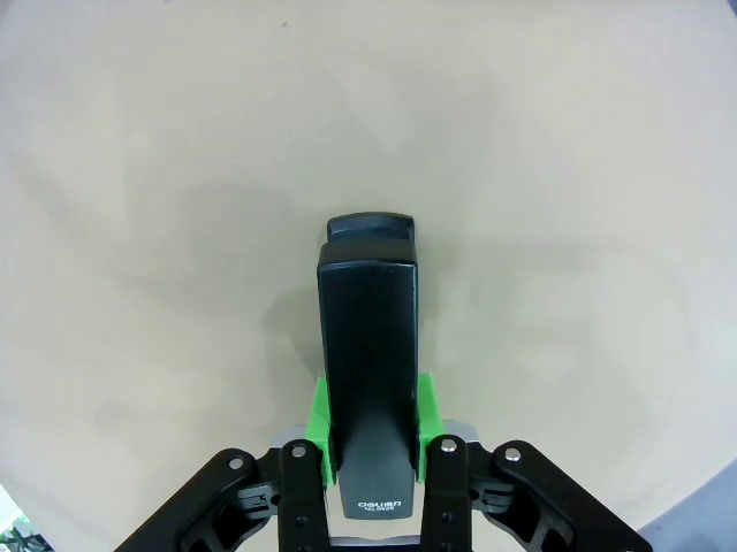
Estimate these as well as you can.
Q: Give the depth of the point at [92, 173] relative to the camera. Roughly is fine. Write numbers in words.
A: sixteen centimetres
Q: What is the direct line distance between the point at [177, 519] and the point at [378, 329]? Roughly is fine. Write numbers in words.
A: seven centimetres
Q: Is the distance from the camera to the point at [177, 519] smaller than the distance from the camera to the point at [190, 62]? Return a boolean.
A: true
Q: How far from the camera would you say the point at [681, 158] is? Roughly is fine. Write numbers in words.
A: fourteen centimetres
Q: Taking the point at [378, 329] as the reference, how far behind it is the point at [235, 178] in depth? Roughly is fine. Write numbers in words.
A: five centimetres
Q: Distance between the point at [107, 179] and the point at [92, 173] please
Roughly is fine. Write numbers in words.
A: one centimetre
